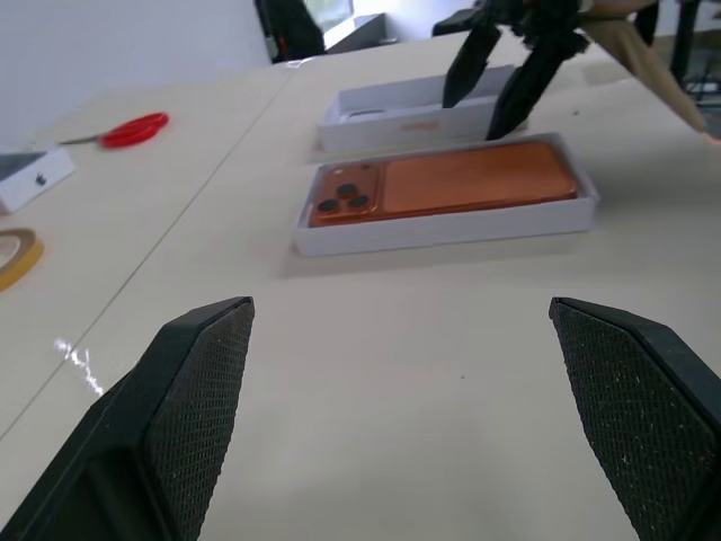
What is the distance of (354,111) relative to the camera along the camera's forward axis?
450 mm

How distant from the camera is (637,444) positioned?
7.1 centimetres

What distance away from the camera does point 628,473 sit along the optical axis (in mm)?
74

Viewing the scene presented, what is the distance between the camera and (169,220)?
14.11 inches

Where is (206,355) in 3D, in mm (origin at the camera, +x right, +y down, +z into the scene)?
(-27, 14, 75)

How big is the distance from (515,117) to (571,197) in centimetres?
8.9

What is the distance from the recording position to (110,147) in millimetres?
551

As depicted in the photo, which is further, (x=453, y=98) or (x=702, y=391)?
(x=453, y=98)

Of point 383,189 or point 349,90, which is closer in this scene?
point 383,189

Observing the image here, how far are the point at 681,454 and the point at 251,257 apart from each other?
265mm

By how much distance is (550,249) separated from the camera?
24.4 centimetres

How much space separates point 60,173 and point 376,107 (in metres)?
0.37

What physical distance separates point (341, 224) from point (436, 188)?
0.07 m

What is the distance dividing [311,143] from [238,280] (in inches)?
7.97

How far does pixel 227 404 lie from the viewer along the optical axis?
0.277 ft

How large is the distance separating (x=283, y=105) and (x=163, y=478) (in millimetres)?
545

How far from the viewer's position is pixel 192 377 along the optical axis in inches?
2.71

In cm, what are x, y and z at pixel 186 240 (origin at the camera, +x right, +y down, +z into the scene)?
(-13.1, -2.3, 32.9)

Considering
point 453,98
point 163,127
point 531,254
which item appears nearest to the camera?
point 531,254

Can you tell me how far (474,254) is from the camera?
25.4 centimetres

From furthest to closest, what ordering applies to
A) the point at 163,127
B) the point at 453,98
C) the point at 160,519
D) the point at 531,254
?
the point at 163,127 > the point at 453,98 > the point at 531,254 > the point at 160,519

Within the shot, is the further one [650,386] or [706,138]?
[706,138]

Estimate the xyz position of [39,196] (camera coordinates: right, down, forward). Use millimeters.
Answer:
(-349, -82, 471)
